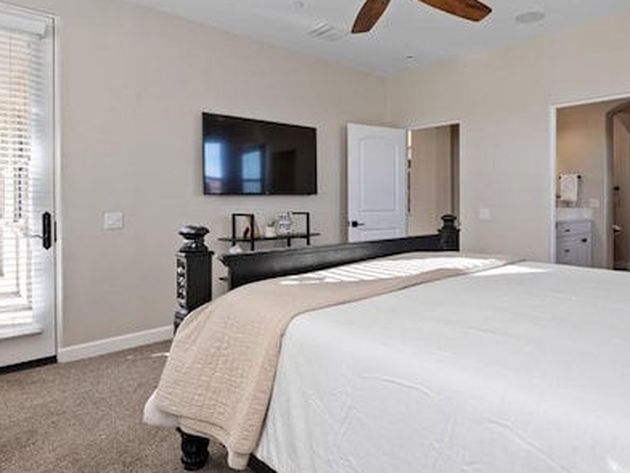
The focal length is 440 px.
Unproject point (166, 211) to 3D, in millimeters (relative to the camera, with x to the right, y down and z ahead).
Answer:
(-1197, -222, 3903)

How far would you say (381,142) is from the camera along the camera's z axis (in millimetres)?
5074

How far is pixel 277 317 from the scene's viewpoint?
4.96 ft

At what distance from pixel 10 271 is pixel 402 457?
3.19 m

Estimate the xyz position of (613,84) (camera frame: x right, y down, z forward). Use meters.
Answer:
(2.49, -1.27, 3.32)

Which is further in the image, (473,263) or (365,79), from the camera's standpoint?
(365,79)

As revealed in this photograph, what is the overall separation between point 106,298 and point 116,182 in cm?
88

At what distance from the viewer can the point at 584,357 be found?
39.6 inches

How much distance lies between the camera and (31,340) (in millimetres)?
3458

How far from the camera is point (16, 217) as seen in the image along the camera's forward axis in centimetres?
334

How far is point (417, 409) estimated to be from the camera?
1.05 meters

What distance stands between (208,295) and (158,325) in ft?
6.99

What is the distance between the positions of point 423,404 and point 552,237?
345cm

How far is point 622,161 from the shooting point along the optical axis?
5.97 metres

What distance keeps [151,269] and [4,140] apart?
1.32 meters

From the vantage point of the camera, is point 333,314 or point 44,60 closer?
point 333,314

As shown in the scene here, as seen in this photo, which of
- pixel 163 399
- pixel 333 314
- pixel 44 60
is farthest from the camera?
pixel 44 60

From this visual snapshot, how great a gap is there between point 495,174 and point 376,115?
68.0 inches

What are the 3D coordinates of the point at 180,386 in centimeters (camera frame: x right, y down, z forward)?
(-47, 54, 175)

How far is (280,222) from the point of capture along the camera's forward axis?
4468 millimetres

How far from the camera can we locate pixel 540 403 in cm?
86

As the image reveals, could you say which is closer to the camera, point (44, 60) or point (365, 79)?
point (44, 60)

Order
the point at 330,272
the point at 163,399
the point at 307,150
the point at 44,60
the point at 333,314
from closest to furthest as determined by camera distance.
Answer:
the point at 333,314 < the point at 163,399 < the point at 330,272 < the point at 44,60 < the point at 307,150
